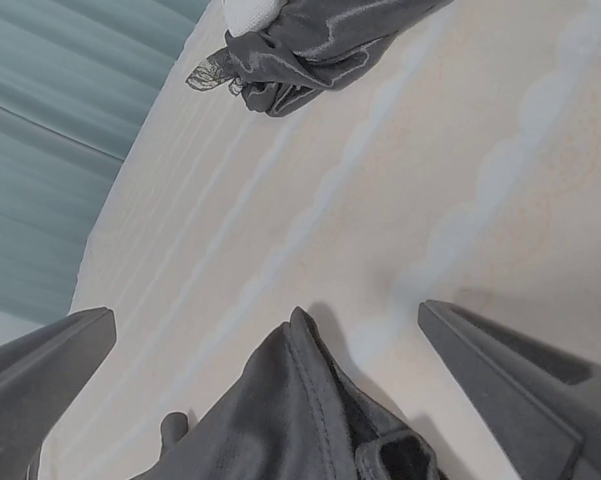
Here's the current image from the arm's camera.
**Question:** In this picture, how far from the camera is the spot at (109, 138) (cm)?
**Answer:** approximately 142.1 centimetres

**Question:** In this picture, how far from the camera is the spot at (360, 152) (cm)?
**Answer:** approximately 17.1 centimetres

**Question:** In this picture, how far from the camera is the spot at (53, 182) (cm)?
**Answer:** approximately 146.6 centimetres

**Question:** In this picture, how far from the camera is the spot at (226, 88) (cm)?
**Answer:** approximately 39.0 centimetres

